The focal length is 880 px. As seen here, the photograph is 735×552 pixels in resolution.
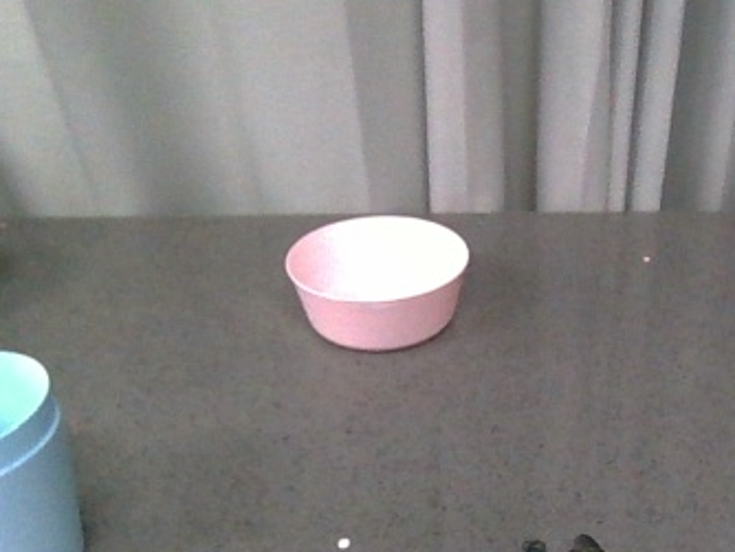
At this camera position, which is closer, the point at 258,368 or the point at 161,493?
the point at 161,493

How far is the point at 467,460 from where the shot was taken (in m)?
0.459

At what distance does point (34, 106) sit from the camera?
751 mm

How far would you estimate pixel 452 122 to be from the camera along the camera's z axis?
69.9 centimetres

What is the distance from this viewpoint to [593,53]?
0.645 m

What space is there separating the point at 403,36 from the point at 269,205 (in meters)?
0.192

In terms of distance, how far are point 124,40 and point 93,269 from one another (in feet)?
0.596

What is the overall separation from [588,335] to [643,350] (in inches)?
1.50

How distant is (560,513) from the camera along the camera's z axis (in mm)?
416

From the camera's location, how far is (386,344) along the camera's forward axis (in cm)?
55.8

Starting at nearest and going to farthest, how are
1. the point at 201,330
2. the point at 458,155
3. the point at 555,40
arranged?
the point at 201,330
the point at 555,40
the point at 458,155

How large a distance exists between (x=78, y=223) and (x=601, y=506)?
527mm

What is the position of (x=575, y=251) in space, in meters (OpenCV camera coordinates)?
(0.161, -0.019, 0.670)

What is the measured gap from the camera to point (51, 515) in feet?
1.265

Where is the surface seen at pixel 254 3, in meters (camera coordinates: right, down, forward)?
(-0.081, -0.199, 0.684)

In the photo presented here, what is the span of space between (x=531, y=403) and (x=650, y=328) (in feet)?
0.391

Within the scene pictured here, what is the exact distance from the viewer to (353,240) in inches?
25.14

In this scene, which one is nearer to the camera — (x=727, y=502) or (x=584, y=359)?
(x=727, y=502)

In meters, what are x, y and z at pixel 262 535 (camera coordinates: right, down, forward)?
(-0.050, 0.126, 0.423)

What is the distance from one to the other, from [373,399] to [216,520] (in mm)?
122

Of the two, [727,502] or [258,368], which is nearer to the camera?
[727,502]

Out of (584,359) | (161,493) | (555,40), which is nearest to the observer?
(161,493)

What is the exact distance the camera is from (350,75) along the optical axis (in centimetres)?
69.5
